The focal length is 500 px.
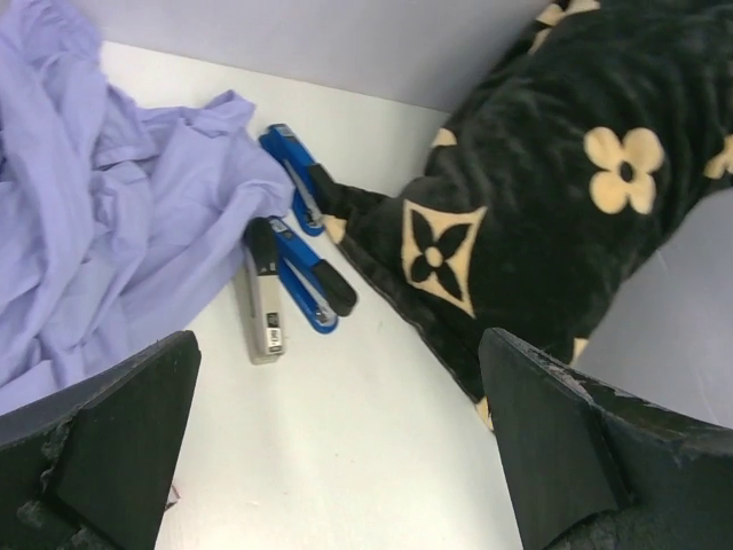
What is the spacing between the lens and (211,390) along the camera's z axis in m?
0.48

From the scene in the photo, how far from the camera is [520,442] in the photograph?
4.60 inches

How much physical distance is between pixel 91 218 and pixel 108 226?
0.03m

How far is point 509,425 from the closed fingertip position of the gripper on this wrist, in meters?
0.05

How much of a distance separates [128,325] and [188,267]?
7.9 centimetres

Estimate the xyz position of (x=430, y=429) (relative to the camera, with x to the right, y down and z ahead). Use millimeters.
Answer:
(78, 191, 615)

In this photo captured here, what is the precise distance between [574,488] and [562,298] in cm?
54.0

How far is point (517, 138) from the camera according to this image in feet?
2.06

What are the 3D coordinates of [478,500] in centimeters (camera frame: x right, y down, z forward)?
(13.7, 27.7, 61.3)

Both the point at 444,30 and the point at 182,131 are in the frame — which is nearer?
the point at 182,131

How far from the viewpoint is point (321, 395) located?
549 millimetres

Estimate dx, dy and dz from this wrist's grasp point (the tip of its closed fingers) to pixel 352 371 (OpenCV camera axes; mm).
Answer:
(-9, 95, 437)

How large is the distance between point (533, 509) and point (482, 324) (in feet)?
1.70

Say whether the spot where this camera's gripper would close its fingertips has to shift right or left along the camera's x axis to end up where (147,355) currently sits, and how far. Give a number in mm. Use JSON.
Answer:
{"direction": "left", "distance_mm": 43}

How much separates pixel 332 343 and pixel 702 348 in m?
0.57

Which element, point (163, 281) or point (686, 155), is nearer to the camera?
point (163, 281)

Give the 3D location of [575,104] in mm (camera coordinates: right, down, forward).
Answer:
(251, -205, 605)

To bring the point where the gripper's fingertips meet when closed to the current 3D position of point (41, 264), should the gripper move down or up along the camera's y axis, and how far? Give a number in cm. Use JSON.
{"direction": "up", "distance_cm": 2.7}

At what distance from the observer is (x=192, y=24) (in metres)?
0.60

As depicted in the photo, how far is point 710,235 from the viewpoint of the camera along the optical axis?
0.74m

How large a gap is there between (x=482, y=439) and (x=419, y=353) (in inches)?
5.53

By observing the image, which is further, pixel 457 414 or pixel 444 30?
pixel 444 30

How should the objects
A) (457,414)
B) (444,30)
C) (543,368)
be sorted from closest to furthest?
1. (543,368)
2. (457,414)
3. (444,30)

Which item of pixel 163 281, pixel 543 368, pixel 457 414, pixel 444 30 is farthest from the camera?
pixel 444 30

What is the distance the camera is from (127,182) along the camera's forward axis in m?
0.46

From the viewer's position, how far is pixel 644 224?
0.61m

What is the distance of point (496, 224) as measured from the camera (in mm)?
590
